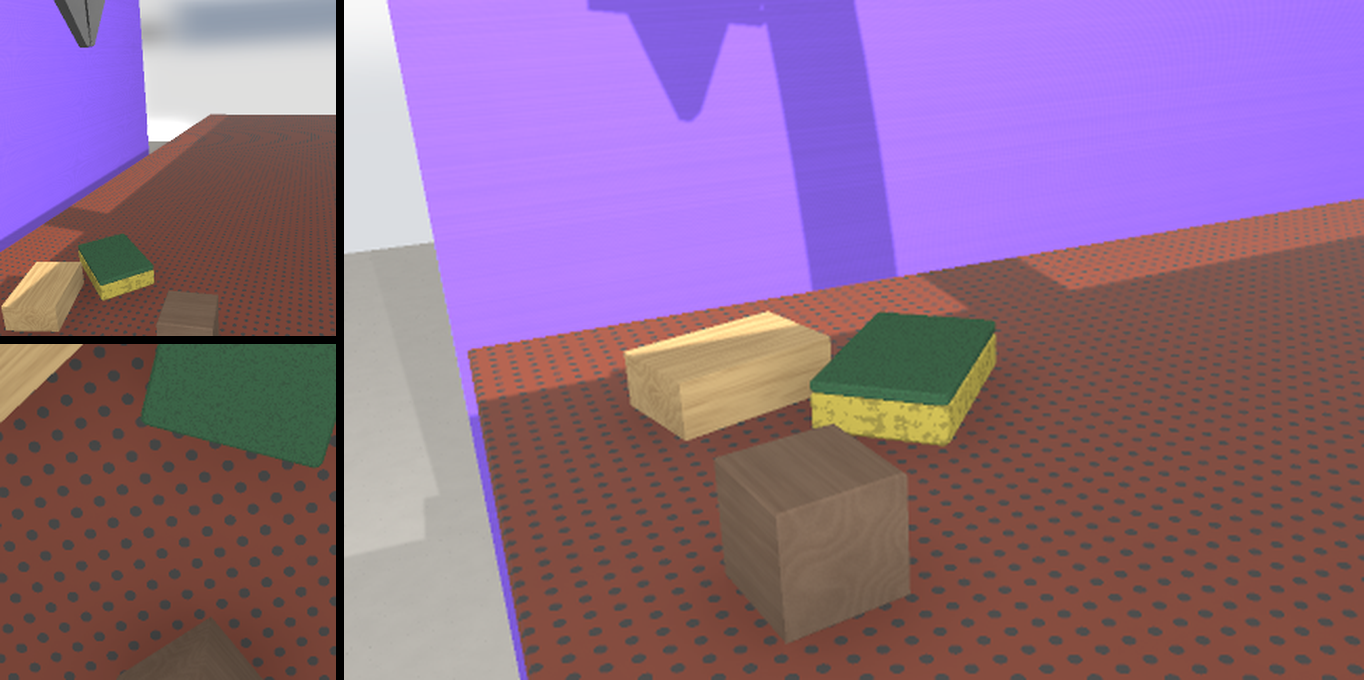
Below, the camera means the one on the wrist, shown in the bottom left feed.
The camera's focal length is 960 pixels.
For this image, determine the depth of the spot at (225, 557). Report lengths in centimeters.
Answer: 38.6 cm
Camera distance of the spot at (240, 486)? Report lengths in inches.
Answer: 14.7 in
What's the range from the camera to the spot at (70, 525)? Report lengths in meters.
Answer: 0.387 m
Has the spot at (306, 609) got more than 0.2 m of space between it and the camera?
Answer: Yes
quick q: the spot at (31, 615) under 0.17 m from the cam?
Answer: No
